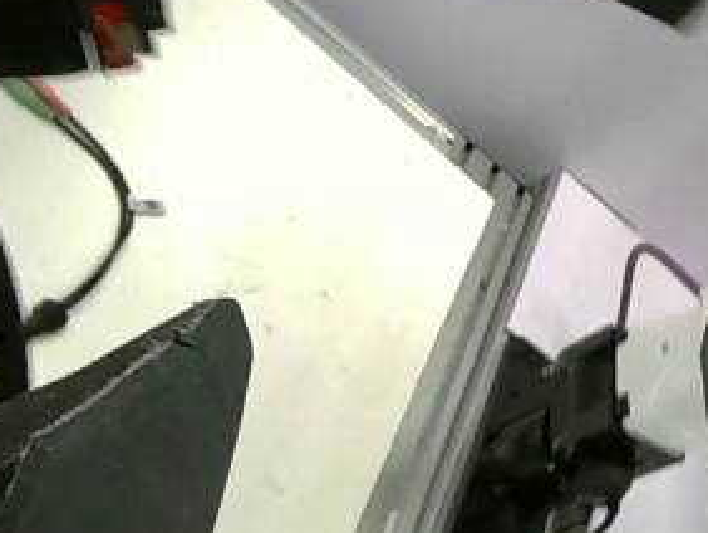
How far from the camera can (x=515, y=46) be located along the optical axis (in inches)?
30.57

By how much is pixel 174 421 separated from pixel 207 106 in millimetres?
570

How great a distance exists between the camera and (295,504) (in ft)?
1.89

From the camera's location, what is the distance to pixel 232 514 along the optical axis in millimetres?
556

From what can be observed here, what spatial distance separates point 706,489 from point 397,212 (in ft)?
1.09

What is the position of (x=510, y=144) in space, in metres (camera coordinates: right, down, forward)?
(0.137, -0.106, 0.845)

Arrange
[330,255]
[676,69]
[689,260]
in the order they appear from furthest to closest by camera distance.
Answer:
[689,260], [676,69], [330,255]

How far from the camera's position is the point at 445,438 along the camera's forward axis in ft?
2.15

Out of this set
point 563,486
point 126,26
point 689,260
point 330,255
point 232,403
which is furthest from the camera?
point 689,260

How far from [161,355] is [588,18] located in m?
0.67

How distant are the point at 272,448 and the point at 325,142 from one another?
236 mm

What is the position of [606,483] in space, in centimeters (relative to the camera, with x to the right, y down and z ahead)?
(14.8, 12.7, 56.9)

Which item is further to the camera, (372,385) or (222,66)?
(222,66)

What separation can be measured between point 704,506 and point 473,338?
238 mm

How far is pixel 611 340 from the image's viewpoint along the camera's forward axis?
57.7 centimetres

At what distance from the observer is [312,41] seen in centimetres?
76.3

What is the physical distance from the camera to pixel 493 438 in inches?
26.29

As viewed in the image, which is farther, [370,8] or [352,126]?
[370,8]

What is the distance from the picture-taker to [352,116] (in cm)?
74.6

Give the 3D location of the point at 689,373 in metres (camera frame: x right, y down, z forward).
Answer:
(0.179, 0.057, 0.510)

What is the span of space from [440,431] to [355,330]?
0.09 metres

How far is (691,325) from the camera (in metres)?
0.52

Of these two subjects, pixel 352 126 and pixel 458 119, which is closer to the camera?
pixel 352 126
